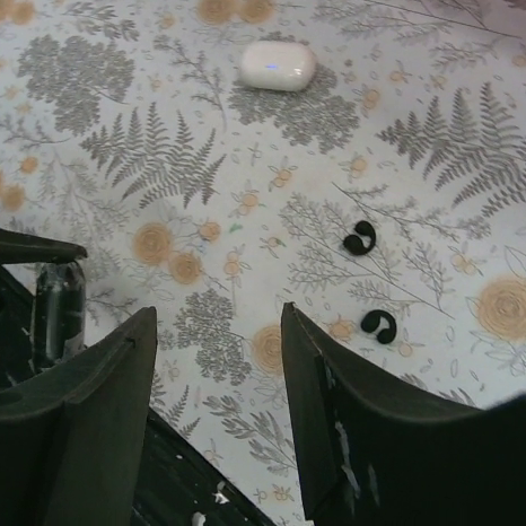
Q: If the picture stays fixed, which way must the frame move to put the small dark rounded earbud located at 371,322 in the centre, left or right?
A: Right.
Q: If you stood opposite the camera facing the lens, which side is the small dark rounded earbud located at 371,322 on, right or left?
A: Left.
